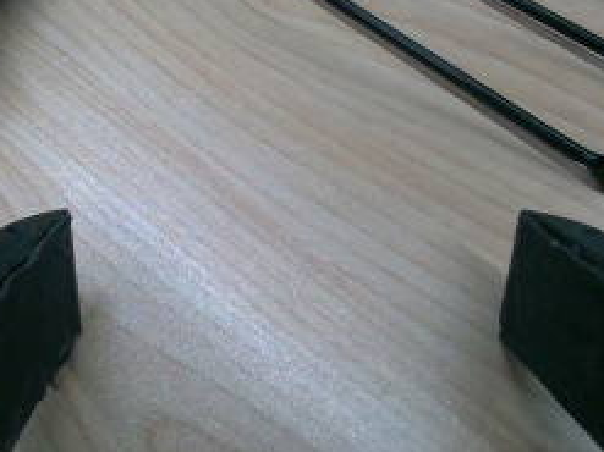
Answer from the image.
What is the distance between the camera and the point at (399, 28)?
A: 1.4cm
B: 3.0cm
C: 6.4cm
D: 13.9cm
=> D
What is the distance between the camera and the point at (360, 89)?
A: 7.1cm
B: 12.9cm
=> B
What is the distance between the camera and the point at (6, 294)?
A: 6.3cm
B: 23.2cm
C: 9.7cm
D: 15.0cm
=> A
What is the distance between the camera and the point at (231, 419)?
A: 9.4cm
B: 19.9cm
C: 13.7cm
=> A
